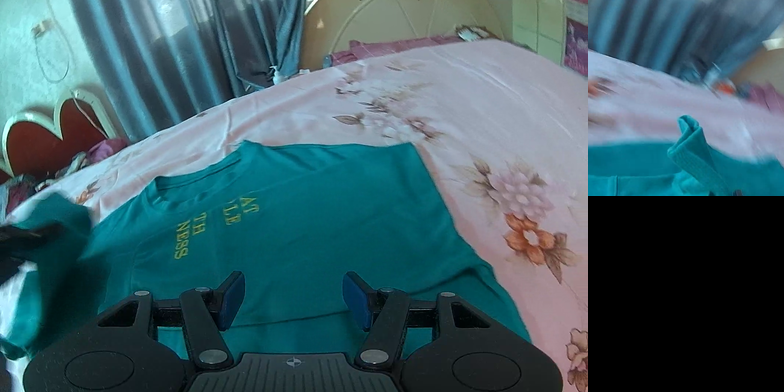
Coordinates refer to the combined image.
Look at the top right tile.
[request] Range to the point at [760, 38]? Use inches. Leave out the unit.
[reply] 58.4
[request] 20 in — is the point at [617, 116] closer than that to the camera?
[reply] yep
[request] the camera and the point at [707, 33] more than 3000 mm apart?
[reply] nope
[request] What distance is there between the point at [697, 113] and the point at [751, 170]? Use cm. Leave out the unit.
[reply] 15.0
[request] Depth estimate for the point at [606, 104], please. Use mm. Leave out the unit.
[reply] 316
